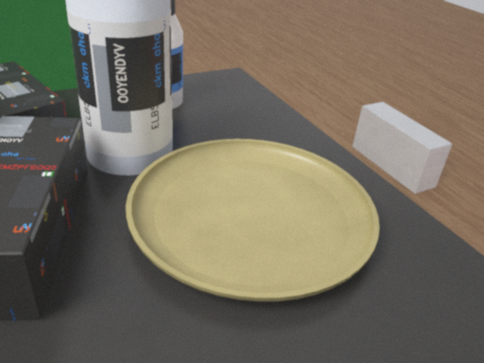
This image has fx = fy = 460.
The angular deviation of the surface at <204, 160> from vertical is 71°.
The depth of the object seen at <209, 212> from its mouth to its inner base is 10 mm.
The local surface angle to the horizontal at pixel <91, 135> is 90°.
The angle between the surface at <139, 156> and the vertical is 1°.
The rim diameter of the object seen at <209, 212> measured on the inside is 148 mm.
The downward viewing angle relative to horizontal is 35°.
